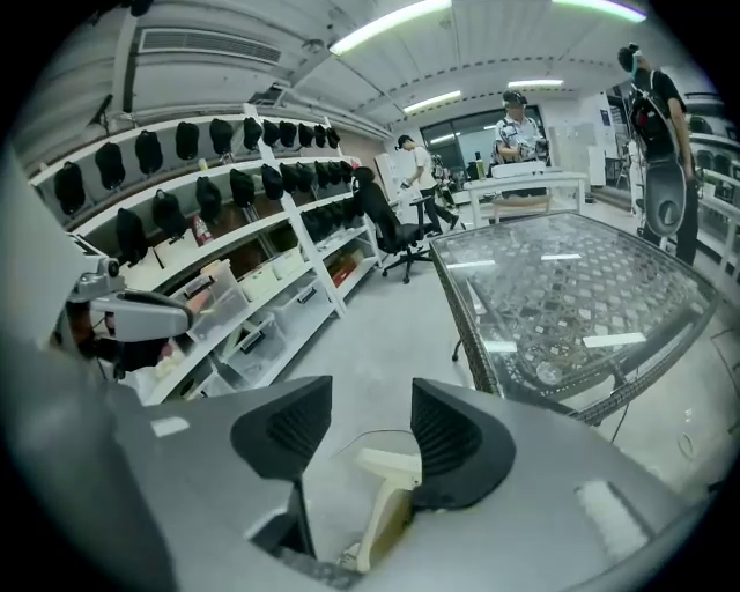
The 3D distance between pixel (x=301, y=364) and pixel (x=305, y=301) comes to 49.9 cm.
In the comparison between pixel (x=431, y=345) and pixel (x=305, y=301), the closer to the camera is pixel (x=431, y=345).
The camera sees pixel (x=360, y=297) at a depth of 181.5 cm.
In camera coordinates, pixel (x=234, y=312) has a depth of 80.7 cm.
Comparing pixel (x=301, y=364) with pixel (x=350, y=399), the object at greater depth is pixel (x=301, y=364).
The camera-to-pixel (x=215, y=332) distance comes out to 72.4 cm.
